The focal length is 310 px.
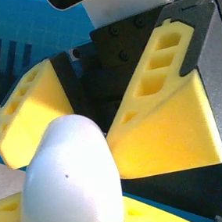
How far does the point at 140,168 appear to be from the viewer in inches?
4.12

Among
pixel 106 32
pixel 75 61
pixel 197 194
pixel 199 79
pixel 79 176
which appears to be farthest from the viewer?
pixel 197 194

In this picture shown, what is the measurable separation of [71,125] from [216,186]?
707 mm

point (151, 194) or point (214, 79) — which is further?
point (151, 194)

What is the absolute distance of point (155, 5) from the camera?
0.16 metres

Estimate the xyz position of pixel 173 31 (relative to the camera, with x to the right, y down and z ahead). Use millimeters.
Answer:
(24, -31, 123)

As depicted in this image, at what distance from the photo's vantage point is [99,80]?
0.617 ft

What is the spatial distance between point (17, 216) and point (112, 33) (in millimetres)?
119

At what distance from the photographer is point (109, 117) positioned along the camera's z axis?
0.641 feet

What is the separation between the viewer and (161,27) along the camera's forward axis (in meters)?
0.13

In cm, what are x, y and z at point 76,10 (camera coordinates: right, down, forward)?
(-8.2, -23.6, 70.3)

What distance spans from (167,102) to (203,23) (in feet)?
0.12

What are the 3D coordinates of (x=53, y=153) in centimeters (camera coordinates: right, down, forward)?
(-1.2, 0.9, 6.1)

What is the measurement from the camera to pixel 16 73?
0.76 m

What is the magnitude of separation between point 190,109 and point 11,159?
0.09 metres

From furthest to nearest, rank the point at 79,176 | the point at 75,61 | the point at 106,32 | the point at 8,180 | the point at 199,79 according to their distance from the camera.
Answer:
the point at 8,180, the point at 75,61, the point at 106,32, the point at 199,79, the point at 79,176

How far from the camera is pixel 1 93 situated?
0.78 meters

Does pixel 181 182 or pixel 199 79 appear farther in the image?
pixel 181 182

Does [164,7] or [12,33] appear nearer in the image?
[164,7]

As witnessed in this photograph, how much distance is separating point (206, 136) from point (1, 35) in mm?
741

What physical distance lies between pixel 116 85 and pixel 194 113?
88mm

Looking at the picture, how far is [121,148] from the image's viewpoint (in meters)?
0.10

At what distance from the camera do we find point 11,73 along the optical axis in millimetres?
761
